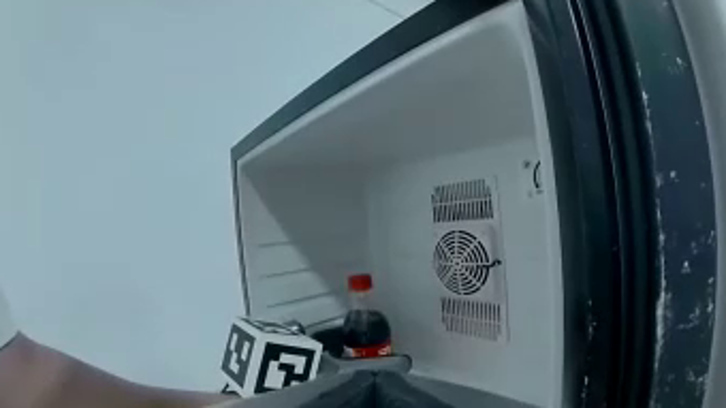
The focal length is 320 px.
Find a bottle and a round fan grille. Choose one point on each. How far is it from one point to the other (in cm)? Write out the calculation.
Bottle: at (366, 334), depth ≈ 36.3 cm
Round fan grille: at (462, 259), depth ≈ 39.6 cm
Gap across the image ≈ 14.6 cm
Depth gap = 39.6 − 36.3 = 3.3 cm
Straight-line distance = √(gap across the image² + depth gap²) = √(14.6² + 3.3²) = 15.0 cm
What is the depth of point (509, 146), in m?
0.335
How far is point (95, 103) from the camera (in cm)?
62.9
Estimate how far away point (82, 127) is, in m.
0.610
